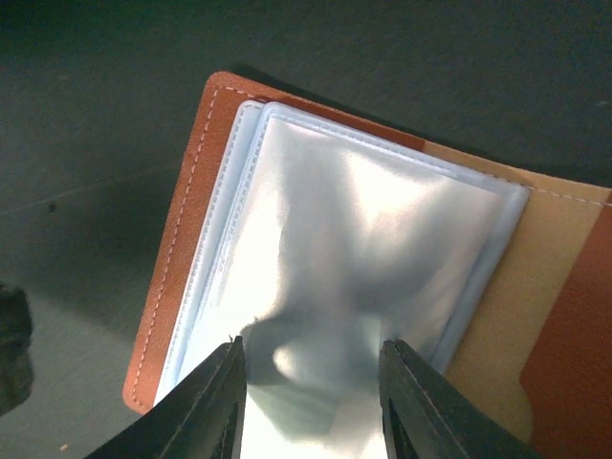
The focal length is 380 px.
1. What depth does the camera see the surface at (359,68) at, in inches? No need to be exact. Spell it out.
four inches
2. What depth does the camera see the surface at (112,46) at, in inches? No need to be exact. Spell it out.
four inches
3. What depth does the camera see the surface at (498,413) at, in inches? No need to be exact. Spell it out.
four inches
4. What depth does the camera see the surface at (231,303) at, in inches? No need to be exact. Spell it out.
four inches
